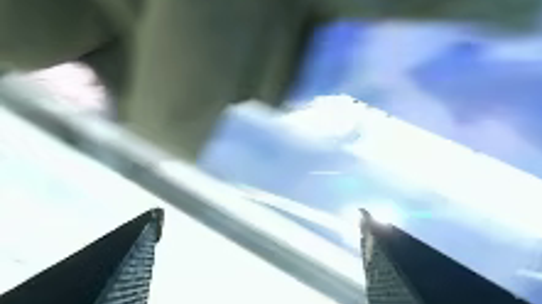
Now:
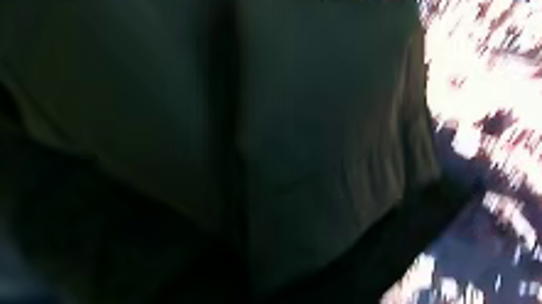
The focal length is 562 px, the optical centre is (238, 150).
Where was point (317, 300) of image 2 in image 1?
on the gripper
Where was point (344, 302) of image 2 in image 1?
on the gripper
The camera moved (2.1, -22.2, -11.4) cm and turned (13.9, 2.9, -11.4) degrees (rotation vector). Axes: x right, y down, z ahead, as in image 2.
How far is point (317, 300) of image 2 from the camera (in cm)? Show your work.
Match in image 1: it moves with the camera, so can't triangulate
Depth by eye ≈ 10.9 cm
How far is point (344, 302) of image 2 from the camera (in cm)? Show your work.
Match in image 1: it moves with the camera, so can't triangulate
Depth by eye ≈ 10.8 cm
